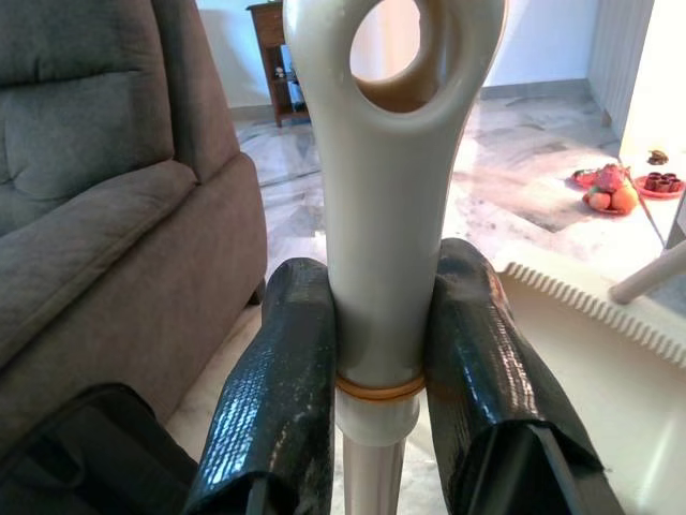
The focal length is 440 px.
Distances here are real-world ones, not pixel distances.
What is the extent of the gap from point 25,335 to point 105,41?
545mm

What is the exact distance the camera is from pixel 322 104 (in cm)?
6.1

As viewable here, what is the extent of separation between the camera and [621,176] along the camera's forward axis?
146.4cm

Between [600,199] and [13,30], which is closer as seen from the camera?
[13,30]

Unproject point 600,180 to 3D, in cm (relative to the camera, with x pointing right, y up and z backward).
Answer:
(86.0, 25.8, -149.9)

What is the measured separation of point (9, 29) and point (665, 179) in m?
1.855

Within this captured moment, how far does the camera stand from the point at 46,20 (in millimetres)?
781

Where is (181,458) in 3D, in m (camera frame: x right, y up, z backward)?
(-0.300, -0.361, -0.775)

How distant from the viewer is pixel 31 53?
80.4 centimetres

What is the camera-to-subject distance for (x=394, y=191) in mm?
65

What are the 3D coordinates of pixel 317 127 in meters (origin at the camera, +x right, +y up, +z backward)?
(-0.005, 0.019, -0.064)

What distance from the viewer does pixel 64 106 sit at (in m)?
0.829

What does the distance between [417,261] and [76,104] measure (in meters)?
0.963

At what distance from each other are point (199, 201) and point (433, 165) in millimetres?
947

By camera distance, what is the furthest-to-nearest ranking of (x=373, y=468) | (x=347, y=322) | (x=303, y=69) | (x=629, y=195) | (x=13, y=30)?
(x=629, y=195)
(x=13, y=30)
(x=373, y=468)
(x=347, y=322)
(x=303, y=69)

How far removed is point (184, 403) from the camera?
1065 millimetres

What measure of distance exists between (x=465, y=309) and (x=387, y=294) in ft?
0.044

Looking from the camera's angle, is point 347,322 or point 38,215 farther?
point 38,215

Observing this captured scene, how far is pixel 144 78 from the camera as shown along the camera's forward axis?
0.836 metres

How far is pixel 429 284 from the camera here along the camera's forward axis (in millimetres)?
80

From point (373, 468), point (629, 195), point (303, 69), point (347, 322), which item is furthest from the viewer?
point (629, 195)

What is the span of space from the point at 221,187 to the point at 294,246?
618 millimetres

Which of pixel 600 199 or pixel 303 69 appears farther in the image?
pixel 600 199
